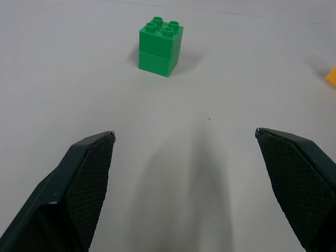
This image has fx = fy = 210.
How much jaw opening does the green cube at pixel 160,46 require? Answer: 0.04 m
